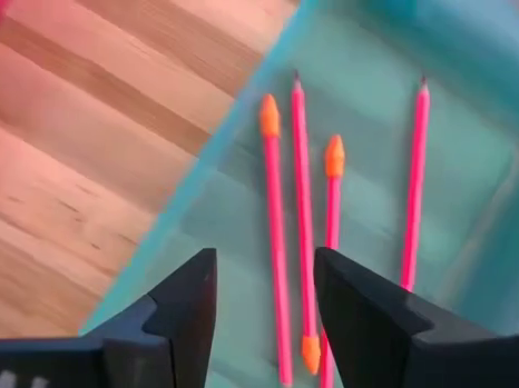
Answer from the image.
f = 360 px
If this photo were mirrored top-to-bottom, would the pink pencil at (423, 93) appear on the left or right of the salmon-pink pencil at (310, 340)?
right
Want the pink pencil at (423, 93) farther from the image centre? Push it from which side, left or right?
left
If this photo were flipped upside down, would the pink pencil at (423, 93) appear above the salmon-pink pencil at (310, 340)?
no
